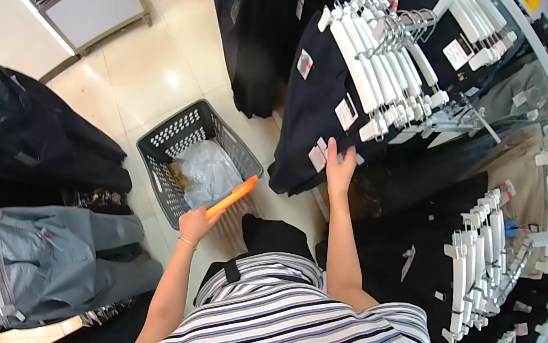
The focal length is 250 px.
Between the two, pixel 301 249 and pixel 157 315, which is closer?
pixel 157 315

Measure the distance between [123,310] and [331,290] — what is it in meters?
1.068

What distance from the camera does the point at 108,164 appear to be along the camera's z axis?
1195mm

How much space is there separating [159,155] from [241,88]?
1.867 ft

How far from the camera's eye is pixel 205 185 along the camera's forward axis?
1.342m

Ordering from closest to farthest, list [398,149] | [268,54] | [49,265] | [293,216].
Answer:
[49,265]
[268,54]
[398,149]
[293,216]

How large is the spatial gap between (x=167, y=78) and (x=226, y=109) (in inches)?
31.62

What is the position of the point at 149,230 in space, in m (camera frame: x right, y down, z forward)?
(-0.766, 0.380, 1.401)

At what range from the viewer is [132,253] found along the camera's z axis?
1260mm

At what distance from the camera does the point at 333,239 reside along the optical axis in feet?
1.601

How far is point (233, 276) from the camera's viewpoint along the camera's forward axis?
1.577 ft

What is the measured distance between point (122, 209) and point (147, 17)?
1.635m

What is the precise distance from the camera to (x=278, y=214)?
148.3 cm

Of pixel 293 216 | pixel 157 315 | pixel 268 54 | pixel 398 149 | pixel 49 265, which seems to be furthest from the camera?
pixel 293 216

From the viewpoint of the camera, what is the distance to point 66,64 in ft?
5.065

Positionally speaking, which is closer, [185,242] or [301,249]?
[185,242]

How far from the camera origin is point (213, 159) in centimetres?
138.0

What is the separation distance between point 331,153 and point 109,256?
3.887 feet

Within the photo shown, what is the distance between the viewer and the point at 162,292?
0.427 m

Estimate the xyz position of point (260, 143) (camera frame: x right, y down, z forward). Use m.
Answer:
(-0.087, -0.178, 1.606)

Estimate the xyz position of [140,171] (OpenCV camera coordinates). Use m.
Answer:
(-0.848, 0.006, 1.442)

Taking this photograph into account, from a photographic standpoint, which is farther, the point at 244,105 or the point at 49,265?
the point at 244,105

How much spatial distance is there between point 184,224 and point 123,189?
3.296ft
